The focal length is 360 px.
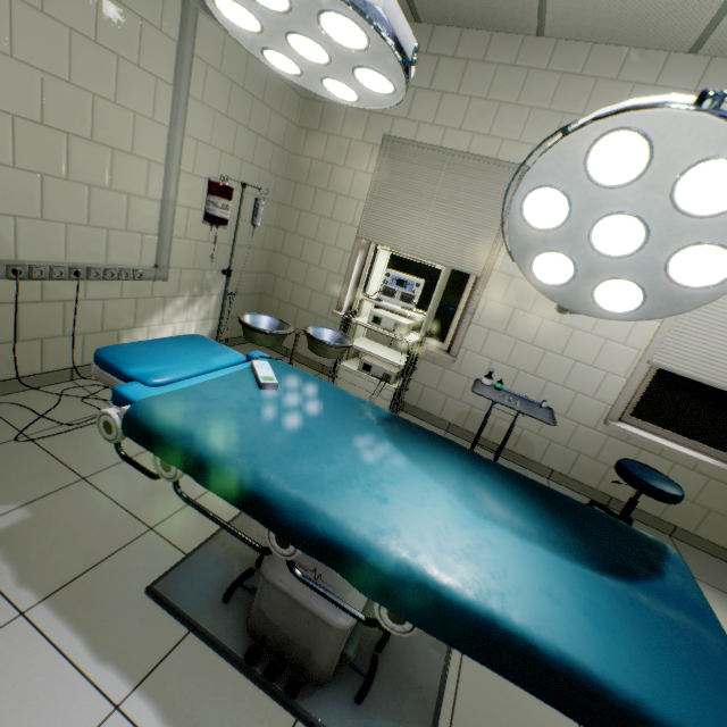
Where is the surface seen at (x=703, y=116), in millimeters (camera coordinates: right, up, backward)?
(697, 506, -745)

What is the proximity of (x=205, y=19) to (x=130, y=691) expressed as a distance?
3.68 metres

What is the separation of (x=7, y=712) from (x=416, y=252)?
137 inches

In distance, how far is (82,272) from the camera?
2373 mm

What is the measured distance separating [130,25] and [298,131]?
1.74 meters

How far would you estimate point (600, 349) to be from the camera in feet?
9.92

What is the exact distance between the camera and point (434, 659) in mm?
1528

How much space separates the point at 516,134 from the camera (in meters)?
2.96

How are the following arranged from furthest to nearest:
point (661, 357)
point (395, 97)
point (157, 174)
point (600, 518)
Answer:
point (661, 357), point (157, 174), point (600, 518), point (395, 97)

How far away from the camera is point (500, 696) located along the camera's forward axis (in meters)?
1.50

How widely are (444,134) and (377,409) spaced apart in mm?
2777

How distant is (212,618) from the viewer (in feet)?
4.67

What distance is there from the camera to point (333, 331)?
289 cm

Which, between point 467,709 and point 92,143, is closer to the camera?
point 467,709

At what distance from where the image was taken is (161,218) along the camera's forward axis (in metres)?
2.75

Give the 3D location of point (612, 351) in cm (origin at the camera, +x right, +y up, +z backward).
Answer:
(205, 10, -299)

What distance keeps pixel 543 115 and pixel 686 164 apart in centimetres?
264

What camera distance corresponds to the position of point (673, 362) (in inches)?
111

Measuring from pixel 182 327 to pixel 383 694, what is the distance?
3092 millimetres

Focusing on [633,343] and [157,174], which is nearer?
[157,174]

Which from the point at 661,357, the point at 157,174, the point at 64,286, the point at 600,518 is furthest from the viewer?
the point at 661,357

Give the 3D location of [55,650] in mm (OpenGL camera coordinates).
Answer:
(-1040, -967, -1226)

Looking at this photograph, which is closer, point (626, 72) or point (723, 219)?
point (723, 219)
